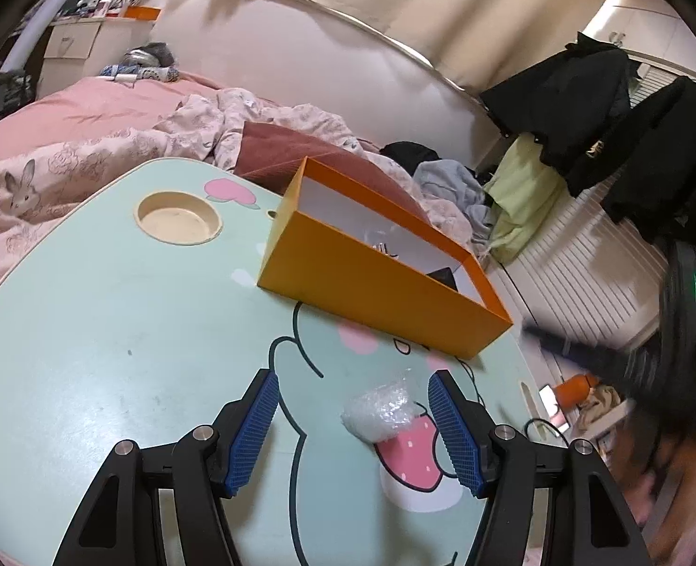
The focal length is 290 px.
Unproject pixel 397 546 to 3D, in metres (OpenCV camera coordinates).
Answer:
(0.027, 0.143, 0.107)

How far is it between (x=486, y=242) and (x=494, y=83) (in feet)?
2.700

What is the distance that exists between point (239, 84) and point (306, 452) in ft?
4.757

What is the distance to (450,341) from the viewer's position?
26.3 centimetres

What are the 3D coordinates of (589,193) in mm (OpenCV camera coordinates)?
(841, -332, 716)

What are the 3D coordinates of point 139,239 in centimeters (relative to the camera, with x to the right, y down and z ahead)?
(-14.8, -3.3, 16.5)

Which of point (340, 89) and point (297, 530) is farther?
point (340, 89)

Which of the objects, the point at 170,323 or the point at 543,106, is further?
the point at 543,106

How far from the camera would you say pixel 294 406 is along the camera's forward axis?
149mm

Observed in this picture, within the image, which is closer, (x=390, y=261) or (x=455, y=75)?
(x=390, y=261)

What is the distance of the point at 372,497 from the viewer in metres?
0.127

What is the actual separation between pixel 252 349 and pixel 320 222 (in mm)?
86

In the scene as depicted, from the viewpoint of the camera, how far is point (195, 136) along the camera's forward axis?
46.0 cm

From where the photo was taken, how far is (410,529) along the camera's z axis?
0.119m

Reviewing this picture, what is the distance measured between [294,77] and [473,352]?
1325 millimetres

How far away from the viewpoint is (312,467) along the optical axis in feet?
0.414

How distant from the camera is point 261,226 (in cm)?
26.1

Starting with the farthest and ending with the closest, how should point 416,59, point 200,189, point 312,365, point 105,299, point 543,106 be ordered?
1. point 416,59
2. point 543,106
3. point 200,189
4. point 312,365
5. point 105,299

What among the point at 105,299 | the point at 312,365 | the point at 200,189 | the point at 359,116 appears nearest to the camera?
the point at 105,299

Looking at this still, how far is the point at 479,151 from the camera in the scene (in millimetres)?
1292

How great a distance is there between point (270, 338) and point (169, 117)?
54.6cm

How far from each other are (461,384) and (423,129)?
131.8 cm

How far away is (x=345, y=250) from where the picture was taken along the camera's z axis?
18.7 centimetres
